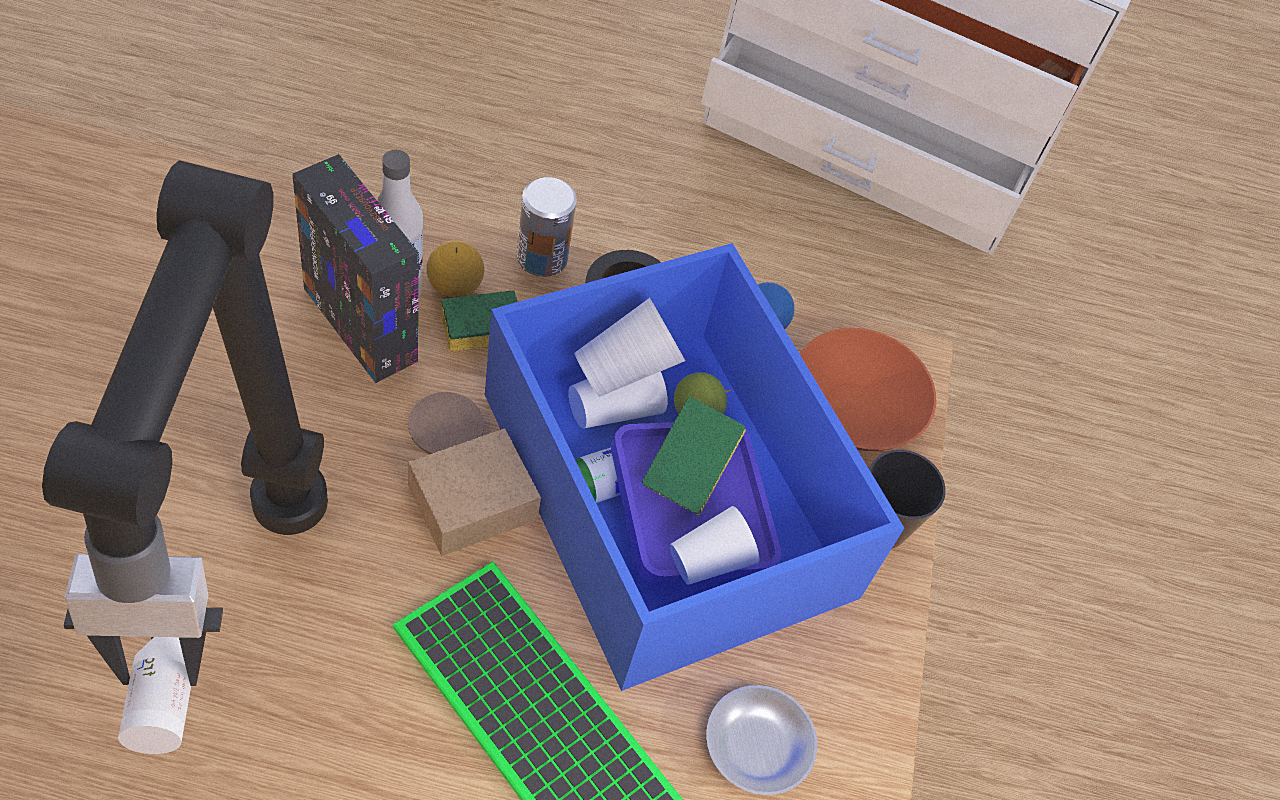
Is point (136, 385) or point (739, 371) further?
point (739, 371)

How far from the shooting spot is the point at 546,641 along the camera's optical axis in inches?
58.13

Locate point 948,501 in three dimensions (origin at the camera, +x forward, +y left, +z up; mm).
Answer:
(2459, -546, -180)

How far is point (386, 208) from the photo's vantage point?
5.177 feet

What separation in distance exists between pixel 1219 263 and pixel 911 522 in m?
1.664

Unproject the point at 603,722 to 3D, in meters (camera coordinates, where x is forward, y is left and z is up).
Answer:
(1.439, 0.038, -0.334)

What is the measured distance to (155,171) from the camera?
1.775 m

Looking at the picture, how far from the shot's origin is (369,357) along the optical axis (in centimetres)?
161.6

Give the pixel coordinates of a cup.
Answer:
(715, 548)

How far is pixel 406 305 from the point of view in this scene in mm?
1561

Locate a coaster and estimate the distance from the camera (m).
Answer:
(444, 421), 1.625 m

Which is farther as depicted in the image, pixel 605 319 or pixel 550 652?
pixel 605 319

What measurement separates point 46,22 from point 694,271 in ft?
6.000

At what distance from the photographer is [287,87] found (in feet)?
9.139

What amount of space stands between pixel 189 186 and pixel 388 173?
1.695 feet

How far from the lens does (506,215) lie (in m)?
2.681

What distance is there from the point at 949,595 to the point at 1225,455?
0.663 meters

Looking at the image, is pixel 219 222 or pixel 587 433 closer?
pixel 219 222

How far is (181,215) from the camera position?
1031 mm
